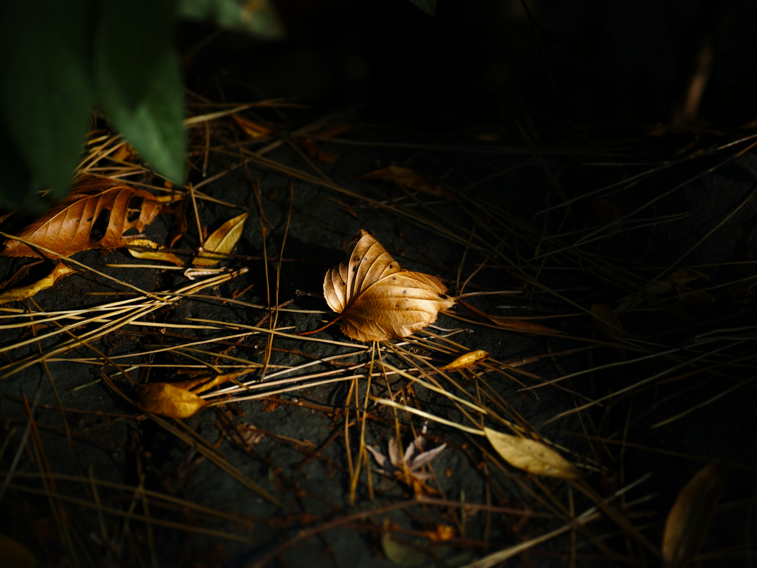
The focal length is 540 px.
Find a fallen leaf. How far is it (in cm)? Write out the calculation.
Position in the image: (381, 294)
Edges: (326, 276), (452, 305)
Apparent size = √((452 − 326)² + (305 − 276)²) = 129 px
Real size ≈ 6.1 cm
Depth = focal length × real size / apparent size = 540 × 6.1 / 129 = 25.5 cm
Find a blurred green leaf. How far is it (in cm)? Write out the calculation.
Position in the image: (150, 115)
Edges: (116, 69), (182, 184)
Apparent size = √((182 − 116)² + (184 − 69)²) = 133 px
Real size ≈ 4.5 cm
Depth = focal length × real size / apparent size = 540 × 4.5 / 133 = 18.3 cm
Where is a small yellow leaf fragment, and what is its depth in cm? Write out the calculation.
Position in the image: (531, 455)
Edges: (484, 430), (581, 476)
Apparent size = √((581 − 484)² + (476 − 430)²) = 107 px
Real size ≈ 4.5 cm
Depth = focal length × real size / apparent size = 540 × 4.5 / 107 = 22.7 cm
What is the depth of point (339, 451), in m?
0.231
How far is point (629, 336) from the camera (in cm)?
26.3
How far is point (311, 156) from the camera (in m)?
0.359
